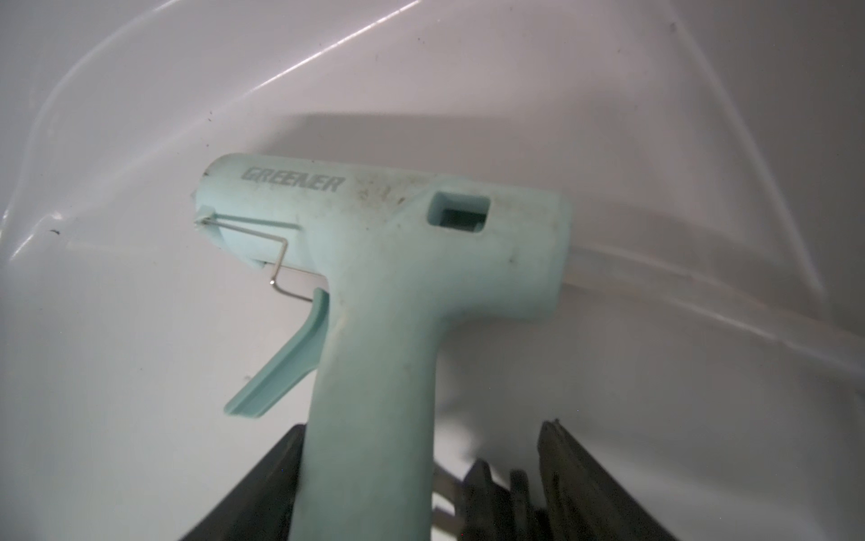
**how far sideways is the mint hot melt glue gun located at (384, 263) from the tool tip
[metres]**
Left 0.012 m

**In the approach direction, what's the distance between the fingertips and the mint hot melt glue gun located at (384, 263) (metres)?**
0.014 m

**From the wrist camera's point of view, how high or low is the mint hot melt glue gun located at (384, 263) relative to the gripper's aim (metres)?**
Up 0.050 m

